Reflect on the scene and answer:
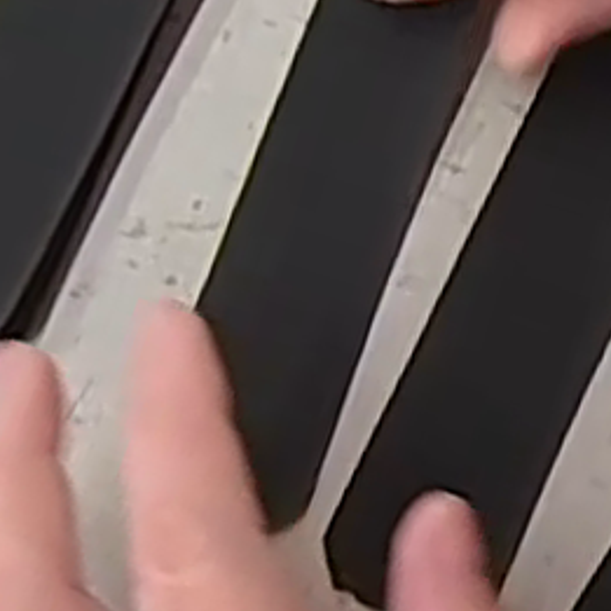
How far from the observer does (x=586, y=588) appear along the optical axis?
0.266m

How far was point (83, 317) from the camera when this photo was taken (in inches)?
11.29

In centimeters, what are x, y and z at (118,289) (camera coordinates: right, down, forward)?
(-3.5, -0.3, 28.7)

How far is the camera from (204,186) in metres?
0.289

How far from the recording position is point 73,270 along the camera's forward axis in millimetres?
289

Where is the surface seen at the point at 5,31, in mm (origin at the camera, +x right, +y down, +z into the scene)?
(-57, -53, 296)

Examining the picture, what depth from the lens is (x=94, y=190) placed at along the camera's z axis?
291 millimetres

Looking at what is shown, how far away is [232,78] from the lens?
0.960 feet

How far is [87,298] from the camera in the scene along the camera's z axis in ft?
0.943

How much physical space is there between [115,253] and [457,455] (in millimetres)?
89

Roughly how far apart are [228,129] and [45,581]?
101 millimetres

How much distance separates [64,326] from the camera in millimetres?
286

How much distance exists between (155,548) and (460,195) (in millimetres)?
99

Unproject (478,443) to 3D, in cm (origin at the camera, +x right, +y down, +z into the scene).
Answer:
(3.7, 2.9, 32.1)

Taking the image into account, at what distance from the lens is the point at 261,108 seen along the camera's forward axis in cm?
29.2
